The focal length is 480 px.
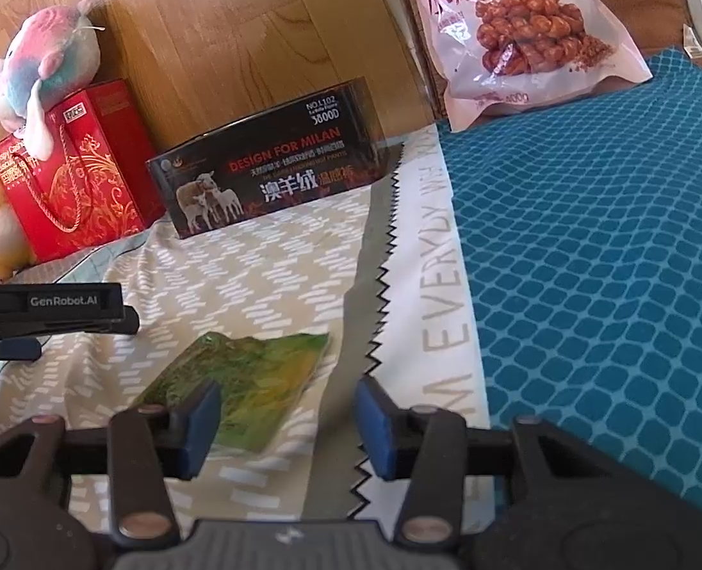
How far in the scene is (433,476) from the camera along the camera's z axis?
72 mm

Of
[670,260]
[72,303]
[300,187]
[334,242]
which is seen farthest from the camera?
[300,187]

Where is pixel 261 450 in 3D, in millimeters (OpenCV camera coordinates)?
(-31, 60, 163)

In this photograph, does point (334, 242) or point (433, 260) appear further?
point (334, 242)

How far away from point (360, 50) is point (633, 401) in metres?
0.52

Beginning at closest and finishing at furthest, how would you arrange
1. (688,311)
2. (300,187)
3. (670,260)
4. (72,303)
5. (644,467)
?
(644,467), (688,311), (670,260), (72,303), (300,187)

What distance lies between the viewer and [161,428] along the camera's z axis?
0.295 ft

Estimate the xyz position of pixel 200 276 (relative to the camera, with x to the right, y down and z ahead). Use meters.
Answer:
(-0.109, -0.006, 0.335)

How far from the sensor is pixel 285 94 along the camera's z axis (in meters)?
0.58

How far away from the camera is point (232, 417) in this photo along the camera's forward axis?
18.3 cm

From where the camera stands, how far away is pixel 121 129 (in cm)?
54.3

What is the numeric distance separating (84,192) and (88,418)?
43.7cm

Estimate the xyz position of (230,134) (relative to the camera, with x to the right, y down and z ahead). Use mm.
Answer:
(-102, -131, 390)

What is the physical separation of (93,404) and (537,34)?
1.495 ft

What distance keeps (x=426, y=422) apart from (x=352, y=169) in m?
0.32

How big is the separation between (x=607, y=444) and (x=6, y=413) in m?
0.33

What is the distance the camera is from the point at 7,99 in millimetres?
474

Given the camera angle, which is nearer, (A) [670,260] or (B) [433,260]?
(A) [670,260]

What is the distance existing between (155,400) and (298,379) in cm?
7.6

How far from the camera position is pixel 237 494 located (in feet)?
0.49

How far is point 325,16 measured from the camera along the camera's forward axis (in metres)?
0.51

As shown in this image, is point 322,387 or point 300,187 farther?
point 300,187

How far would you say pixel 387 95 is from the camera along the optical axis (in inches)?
22.17
